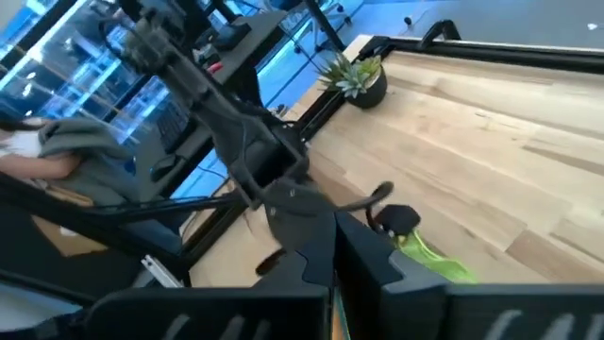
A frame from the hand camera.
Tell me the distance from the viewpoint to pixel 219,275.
64.4 cm from the camera.
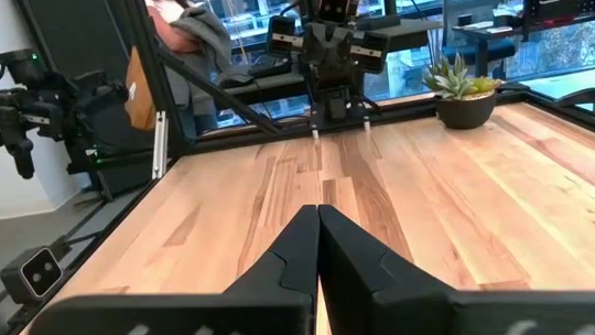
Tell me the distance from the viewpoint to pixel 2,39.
248.0 cm from the camera.
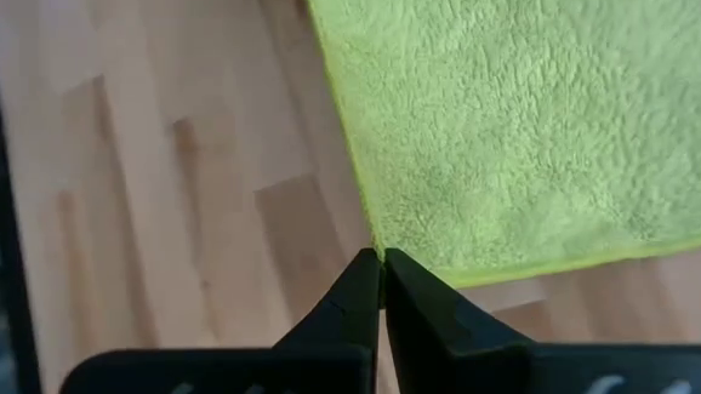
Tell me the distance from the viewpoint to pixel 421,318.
6.7 cm from the camera.
